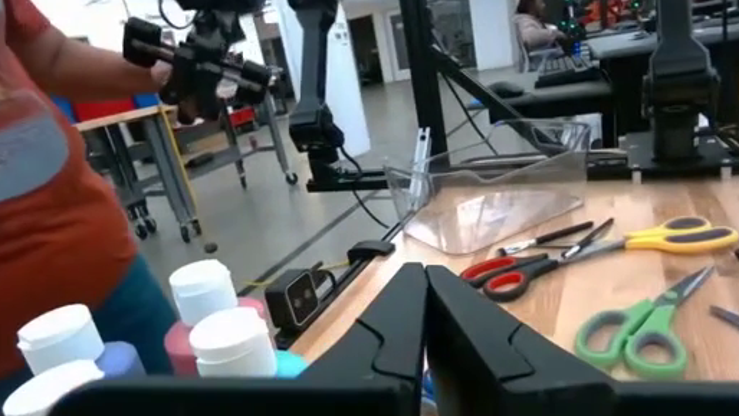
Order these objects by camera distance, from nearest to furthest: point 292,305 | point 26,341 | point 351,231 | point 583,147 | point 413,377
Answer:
point 413,377 → point 26,341 → point 292,305 → point 583,147 → point 351,231

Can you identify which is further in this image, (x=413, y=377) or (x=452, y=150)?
(x=452, y=150)

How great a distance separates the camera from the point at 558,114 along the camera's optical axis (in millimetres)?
1185

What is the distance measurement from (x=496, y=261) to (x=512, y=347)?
1.514 ft

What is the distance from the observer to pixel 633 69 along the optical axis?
3.499 feet

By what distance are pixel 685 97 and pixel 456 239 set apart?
379 mm

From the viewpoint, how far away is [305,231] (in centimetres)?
279.8

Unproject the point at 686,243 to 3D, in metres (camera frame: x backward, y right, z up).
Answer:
(-0.470, 0.326, -0.037)

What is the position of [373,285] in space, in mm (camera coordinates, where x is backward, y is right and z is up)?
(-539, 4, -89)

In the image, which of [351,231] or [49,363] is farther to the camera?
[351,231]

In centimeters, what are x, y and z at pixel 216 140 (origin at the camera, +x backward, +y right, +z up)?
(-375.7, -121.9, 54.0)

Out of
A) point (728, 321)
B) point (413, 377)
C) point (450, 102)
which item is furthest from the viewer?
point (450, 102)

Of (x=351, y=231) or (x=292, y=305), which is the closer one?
(x=292, y=305)

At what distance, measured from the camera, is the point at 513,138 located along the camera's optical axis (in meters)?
0.759

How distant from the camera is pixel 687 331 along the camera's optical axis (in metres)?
0.361

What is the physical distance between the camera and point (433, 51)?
745 mm

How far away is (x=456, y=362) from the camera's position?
7.5 cm

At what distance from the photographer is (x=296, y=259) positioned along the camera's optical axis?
8.170 ft

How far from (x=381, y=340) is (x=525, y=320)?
38.7 centimetres

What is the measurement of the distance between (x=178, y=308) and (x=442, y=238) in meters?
0.397

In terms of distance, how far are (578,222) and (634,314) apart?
8.97 inches

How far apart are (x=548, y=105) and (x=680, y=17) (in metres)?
0.573

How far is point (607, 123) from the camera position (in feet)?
3.796
